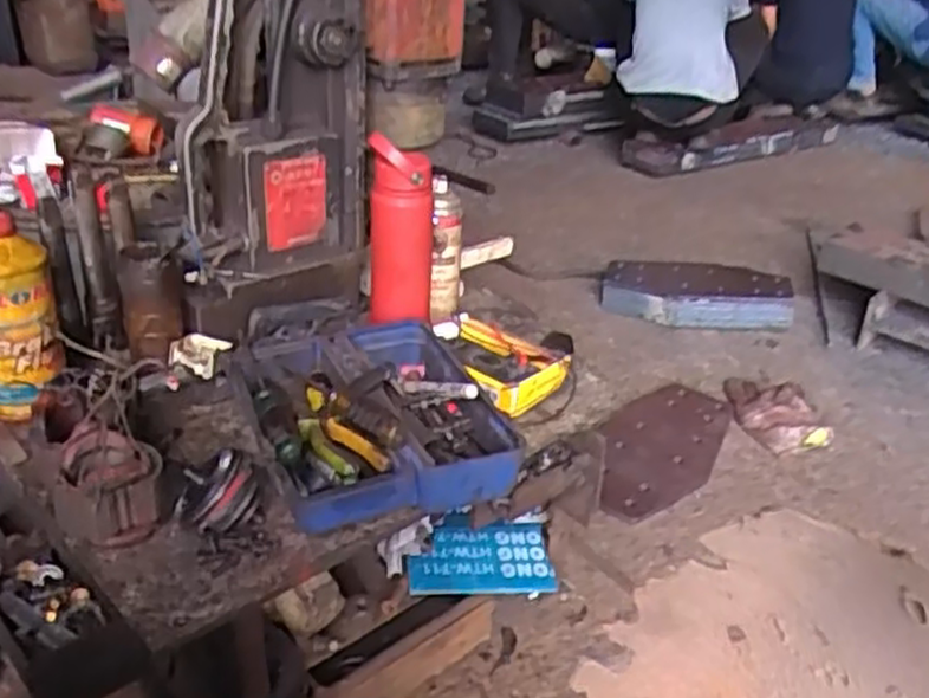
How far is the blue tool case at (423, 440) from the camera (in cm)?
92.9
